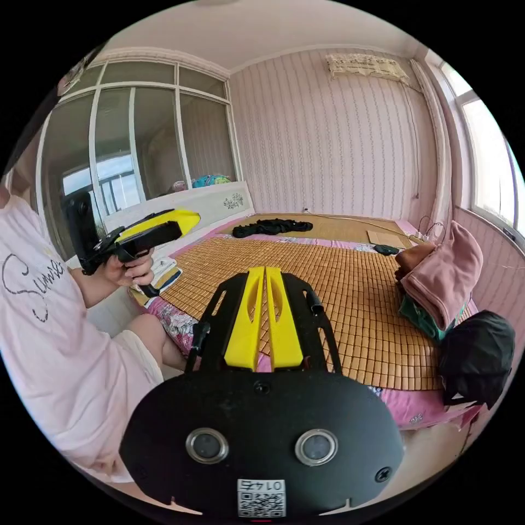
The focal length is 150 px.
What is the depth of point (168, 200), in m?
1.218
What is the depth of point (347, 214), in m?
1.720
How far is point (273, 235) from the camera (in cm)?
133.5
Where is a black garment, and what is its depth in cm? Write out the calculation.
Position in the image: (270, 227)
Edge pixels: (233, 230), (310, 222)
Apparent span = √((310 - 233)² + (230 - 222)²) = 77 px
Real span ≈ 75.6 cm
Distance from the camera = focal length × real span / apparent span = 150 × 75.6 / 77 = 147.3 cm
